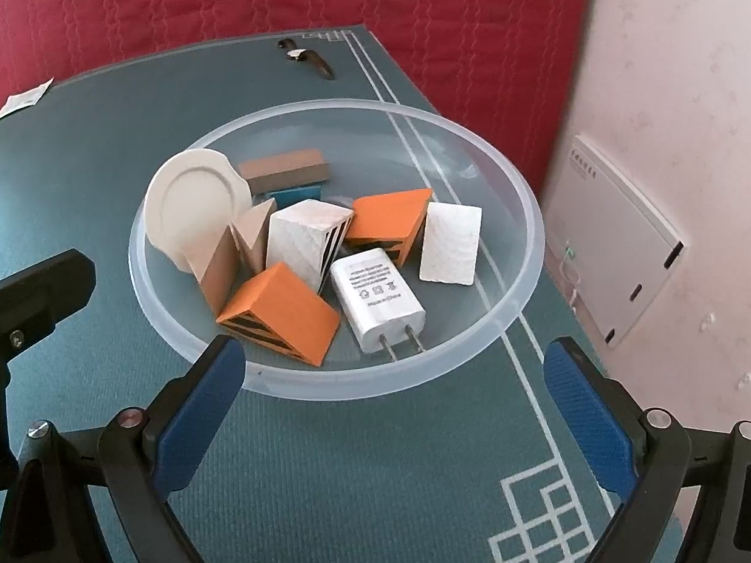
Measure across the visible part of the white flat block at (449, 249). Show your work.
True size ≈ 4.2 cm
Endpoints: (446, 283), (455, 204)
Size in the image = √((455 − 446)² + (283 − 204)²) = 80 px
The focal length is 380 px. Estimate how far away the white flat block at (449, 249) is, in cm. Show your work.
Depth = focal length × true size ÷ size in the image = 380 × 4.2 ÷ 80 = 19.9 cm
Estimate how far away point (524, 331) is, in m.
0.18
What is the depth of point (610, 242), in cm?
72.9
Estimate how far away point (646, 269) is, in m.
0.62
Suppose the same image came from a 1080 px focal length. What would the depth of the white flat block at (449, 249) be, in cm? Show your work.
Depth = focal length × true size ÷ size in the image = 1080 × 4.2 ÷ 80 = 56.7 cm
